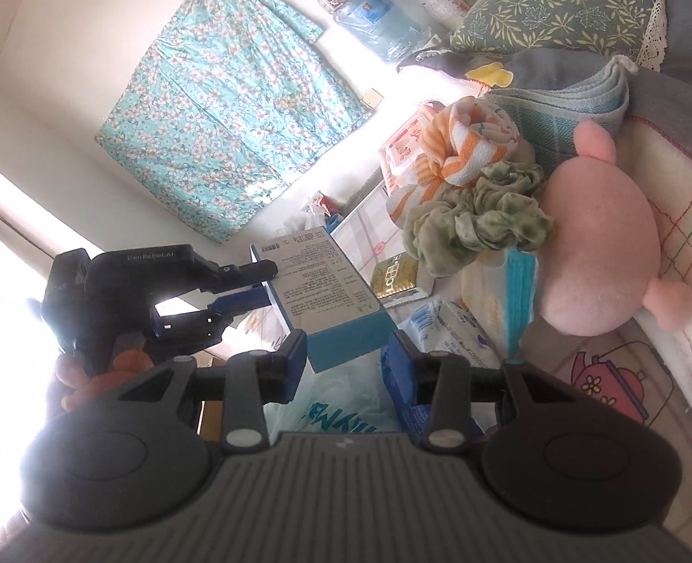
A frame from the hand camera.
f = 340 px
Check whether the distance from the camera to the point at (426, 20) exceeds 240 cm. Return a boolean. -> False
